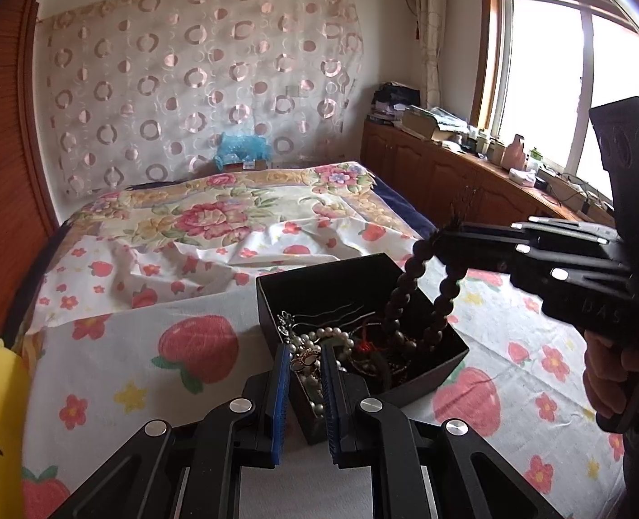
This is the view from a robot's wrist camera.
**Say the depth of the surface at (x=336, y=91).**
1.82m.

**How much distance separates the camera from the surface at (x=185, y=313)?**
0.25m.

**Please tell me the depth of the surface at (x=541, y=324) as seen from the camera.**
0.29m.

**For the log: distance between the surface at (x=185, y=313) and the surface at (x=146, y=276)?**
0.50m.

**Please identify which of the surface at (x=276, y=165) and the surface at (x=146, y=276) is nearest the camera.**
The surface at (x=146, y=276).

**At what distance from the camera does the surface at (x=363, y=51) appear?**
1.69m.

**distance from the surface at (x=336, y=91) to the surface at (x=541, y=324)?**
2.05m.

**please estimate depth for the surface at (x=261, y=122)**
1.81m.

